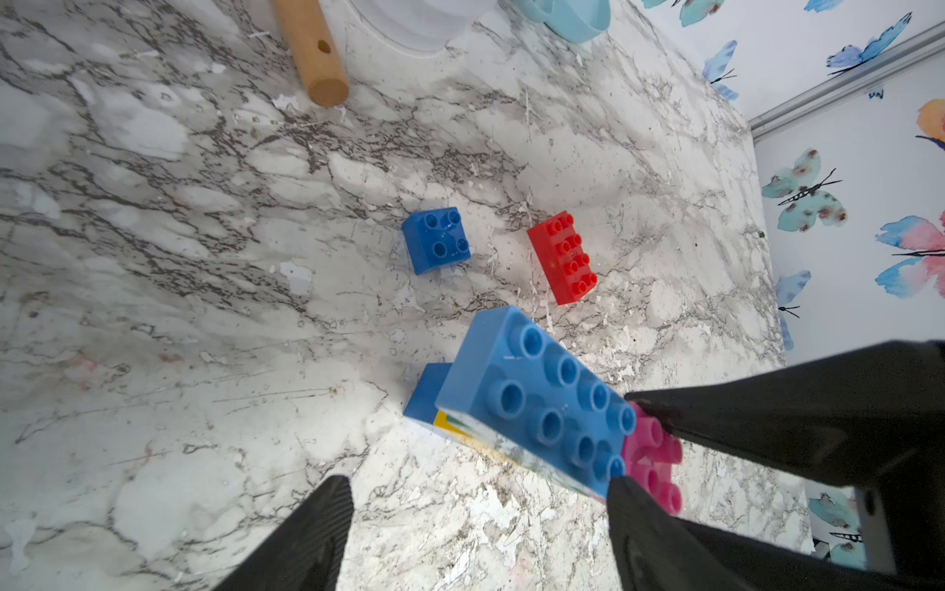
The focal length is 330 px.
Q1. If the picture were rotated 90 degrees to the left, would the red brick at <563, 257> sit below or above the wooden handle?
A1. above

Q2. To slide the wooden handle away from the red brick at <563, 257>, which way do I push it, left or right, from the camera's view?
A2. left

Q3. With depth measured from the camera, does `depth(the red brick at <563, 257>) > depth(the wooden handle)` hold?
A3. yes

